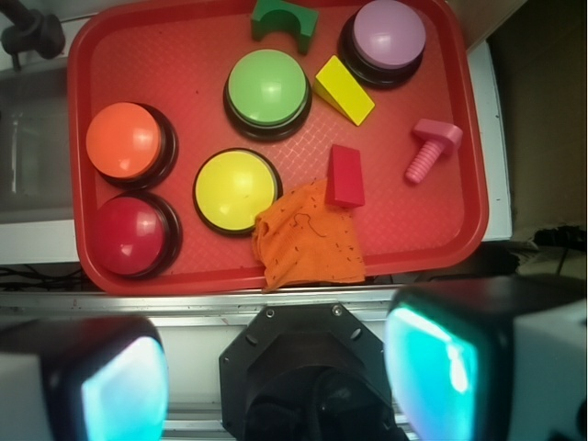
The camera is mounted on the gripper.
[request] What depth would a depth sensor at the camera report for the spot at pixel [540, 174] (cm)?
[reply] About 27.4cm
[request] How far is the spot at pixel [389, 132] away from the orange cloth at [308, 237] (cm)?
[reply] About 13.9cm
[request] red tray visible? (yes/no)
[reply] Yes
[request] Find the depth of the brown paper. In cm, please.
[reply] Not in the image
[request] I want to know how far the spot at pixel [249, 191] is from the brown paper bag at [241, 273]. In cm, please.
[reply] Brown paper bag not visible
[request] Camera-to-red wedge block range (cm)?
[reply] About 28.4cm
